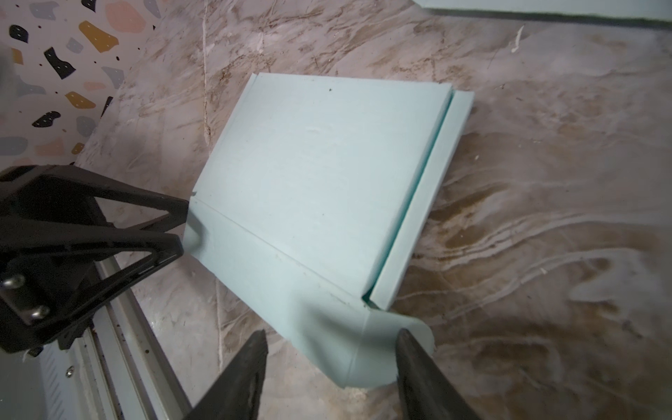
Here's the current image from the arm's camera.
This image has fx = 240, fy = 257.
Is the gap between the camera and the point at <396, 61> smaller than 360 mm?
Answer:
Yep
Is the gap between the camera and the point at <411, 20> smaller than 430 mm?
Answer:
Yep
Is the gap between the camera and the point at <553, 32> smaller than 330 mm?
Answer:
Yep
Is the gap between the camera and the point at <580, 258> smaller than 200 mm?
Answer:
Yep
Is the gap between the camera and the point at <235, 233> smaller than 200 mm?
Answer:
Yep
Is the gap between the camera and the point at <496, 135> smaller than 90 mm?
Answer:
Nope
